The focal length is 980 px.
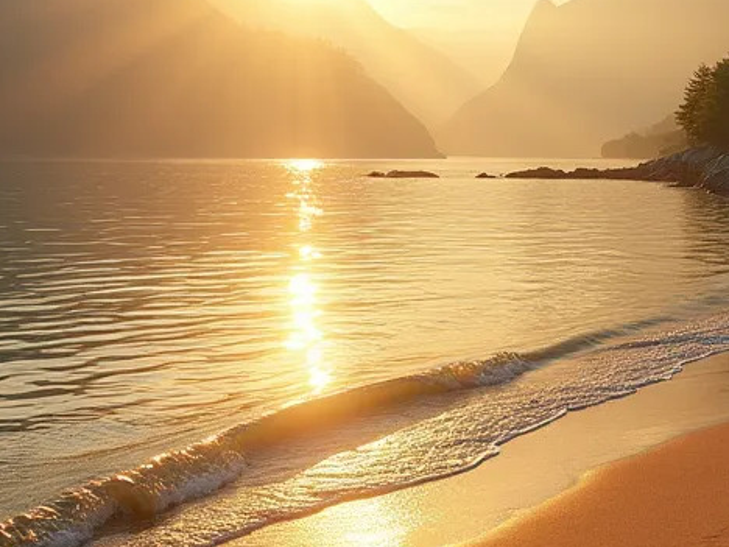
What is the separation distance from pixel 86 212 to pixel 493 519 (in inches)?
2030

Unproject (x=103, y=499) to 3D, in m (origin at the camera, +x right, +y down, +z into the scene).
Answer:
(-2.29, 2.04, 9.73)

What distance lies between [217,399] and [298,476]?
3.27m

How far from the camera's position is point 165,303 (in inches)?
895

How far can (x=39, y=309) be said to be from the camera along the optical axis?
22.0m

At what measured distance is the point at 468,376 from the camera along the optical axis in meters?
14.4

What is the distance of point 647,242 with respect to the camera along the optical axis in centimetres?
3569

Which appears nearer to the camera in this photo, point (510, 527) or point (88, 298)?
point (510, 527)

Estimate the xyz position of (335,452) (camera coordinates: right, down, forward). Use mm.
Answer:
(-254, 1994, 11389)

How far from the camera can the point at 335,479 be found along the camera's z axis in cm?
1037

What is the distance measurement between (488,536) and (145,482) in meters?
3.68

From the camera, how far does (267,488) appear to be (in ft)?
33.5

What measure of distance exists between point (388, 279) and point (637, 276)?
21.9 ft

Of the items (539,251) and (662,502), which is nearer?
(662,502)

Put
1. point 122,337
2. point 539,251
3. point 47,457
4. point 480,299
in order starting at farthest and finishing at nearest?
point 539,251, point 480,299, point 122,337, point 47,457

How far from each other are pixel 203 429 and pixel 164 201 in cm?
6098

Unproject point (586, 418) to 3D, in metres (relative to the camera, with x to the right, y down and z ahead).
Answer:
(2.79, 1.81, 12.07)

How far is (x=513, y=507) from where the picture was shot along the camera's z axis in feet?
29.1

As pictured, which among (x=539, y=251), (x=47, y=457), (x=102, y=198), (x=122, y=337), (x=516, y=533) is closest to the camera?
(x=516, y=533)

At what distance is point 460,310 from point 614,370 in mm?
6219

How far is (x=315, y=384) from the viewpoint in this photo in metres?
14.1

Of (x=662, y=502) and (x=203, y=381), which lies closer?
(x=662, y=502)

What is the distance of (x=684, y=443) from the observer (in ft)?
33.0
